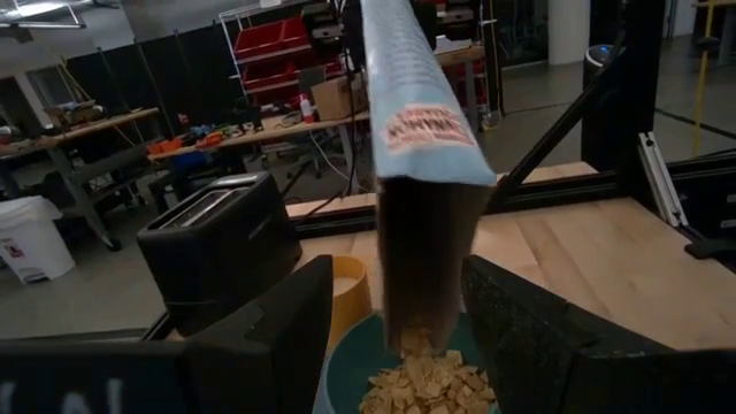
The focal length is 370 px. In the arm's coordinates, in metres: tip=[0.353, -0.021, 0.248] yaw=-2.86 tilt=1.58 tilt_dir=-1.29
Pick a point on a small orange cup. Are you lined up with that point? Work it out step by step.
Small orange cup: at (350, 292)
Spot straight below the gripper: below the image
Offset right in the image ≈ -0.056 m
Offset up in the image ≈ 0.227 m
Image right, in the arm's axes = (cos(yaw), sin(yaw)) = (cos(-2.86), sin(-2.86)) = (-0.961, -0.278)
Image up, in the arm's axes = (-sin(yaw), cos(yaw)) = (0.278, -0.961)
Move = offset right × image right + offset up × image up = -0.056 × (-0.961, -0.278) + 0.227 × (0.278, -0.961) = (0.117, -0.203) m
Target = tip + move = (0.353, -0.021) + (0.117, -0.203) = (0.470, -0.224) m
Distance to move = √(0.117² + (-0.203)²) = 0.234 m
Lined up (within 0.02 m)? 0.234 ≥ 0.02, so no
